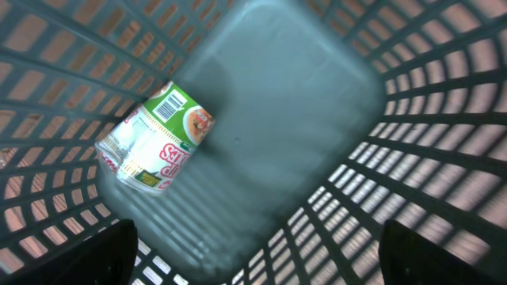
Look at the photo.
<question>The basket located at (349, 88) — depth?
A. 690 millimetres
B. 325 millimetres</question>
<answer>B</answer>
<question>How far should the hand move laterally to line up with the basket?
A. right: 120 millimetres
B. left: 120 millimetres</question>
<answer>A</answer>
